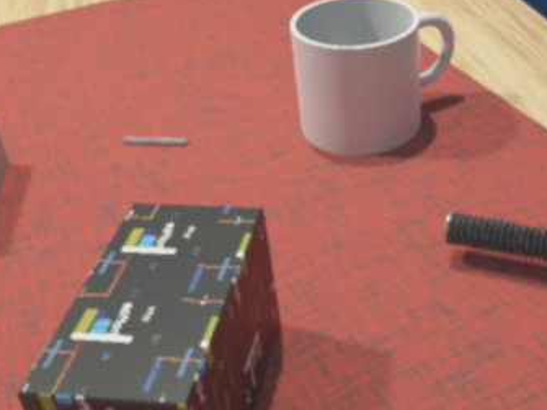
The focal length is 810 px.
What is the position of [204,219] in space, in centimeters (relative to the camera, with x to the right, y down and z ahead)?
(-3.2, 0.7, 38.9)

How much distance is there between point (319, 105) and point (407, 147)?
6.9 centimetres

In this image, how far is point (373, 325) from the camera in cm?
42.7

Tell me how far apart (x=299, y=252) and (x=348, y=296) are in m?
0.049

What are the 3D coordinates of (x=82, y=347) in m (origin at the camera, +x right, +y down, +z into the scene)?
(-0.074, 0.055, 0.331)

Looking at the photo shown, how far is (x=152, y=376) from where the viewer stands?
0.314m

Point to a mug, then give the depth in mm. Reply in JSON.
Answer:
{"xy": [363, 79], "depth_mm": 523}

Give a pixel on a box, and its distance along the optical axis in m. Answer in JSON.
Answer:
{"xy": [159, 366], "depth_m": 0.318}

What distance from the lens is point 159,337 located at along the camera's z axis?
33.0 centimetres

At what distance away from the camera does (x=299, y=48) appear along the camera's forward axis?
0.536m

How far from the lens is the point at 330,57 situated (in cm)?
51.9

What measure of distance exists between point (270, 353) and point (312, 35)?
25.8 cm

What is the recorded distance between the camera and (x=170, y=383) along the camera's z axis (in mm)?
310

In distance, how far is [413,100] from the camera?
55.4 centimetres

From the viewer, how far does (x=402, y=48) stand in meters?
0.521
